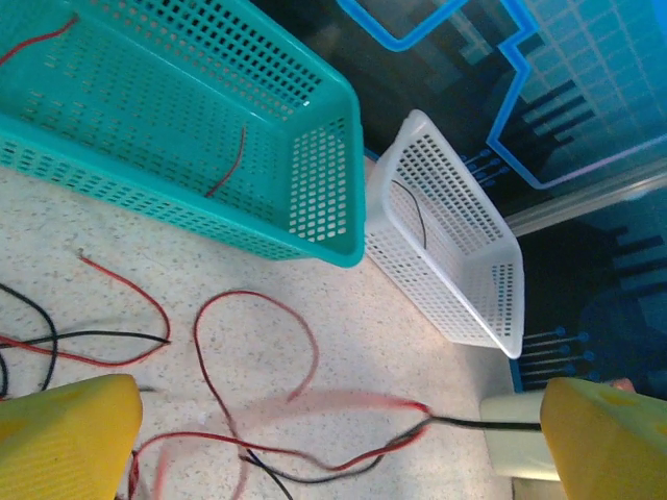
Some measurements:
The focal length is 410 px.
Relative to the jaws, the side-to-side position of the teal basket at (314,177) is 3.2 cm to the left.
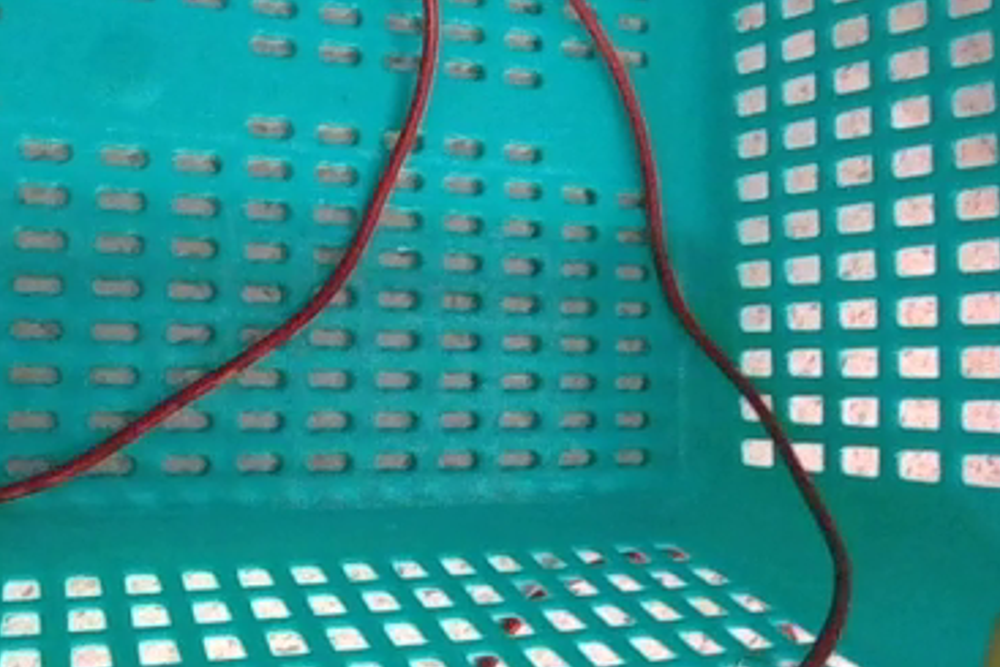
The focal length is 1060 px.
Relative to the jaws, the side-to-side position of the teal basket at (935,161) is 9.7 cm to the right.
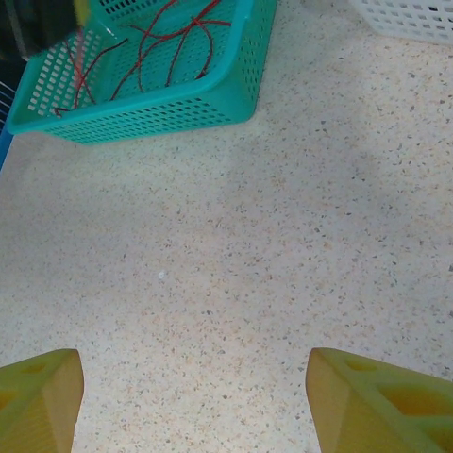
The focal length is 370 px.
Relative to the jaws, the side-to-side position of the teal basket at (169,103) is 1.9 cm to the left.
